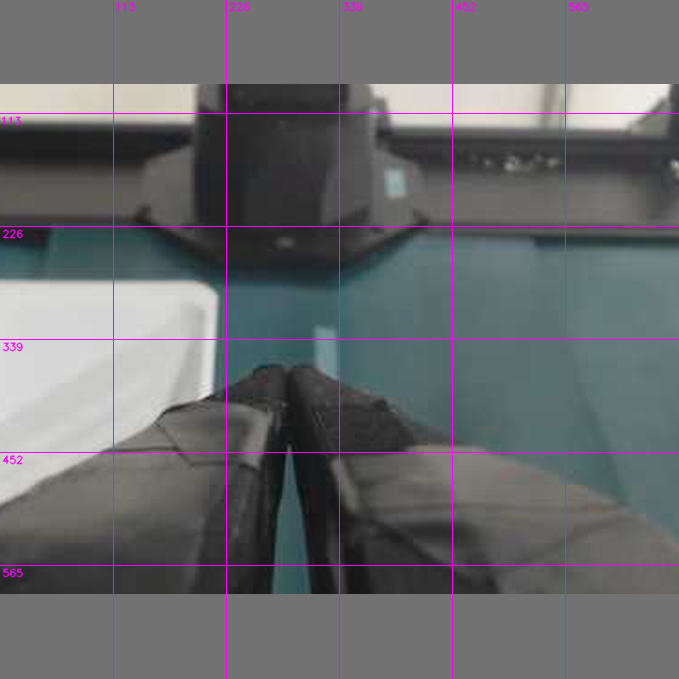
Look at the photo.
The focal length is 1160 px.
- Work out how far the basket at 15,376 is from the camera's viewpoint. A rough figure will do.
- 53 centimeters
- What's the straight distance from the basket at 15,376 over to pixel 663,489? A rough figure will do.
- 33 centimeters
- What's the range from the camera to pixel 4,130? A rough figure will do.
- 88 centimeters
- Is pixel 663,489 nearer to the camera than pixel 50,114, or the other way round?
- Pixel 663,489
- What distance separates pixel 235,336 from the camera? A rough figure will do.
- 69 centimeters
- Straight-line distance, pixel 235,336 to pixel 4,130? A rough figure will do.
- 32 centimeters
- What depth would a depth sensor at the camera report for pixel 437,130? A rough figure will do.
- 94 centimeters
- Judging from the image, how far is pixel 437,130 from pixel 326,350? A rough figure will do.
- 32 centimeters
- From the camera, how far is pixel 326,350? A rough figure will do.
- 68 centimeters
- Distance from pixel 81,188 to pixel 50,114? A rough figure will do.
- 65 centimeters
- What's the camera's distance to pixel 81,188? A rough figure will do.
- 84 centimeters
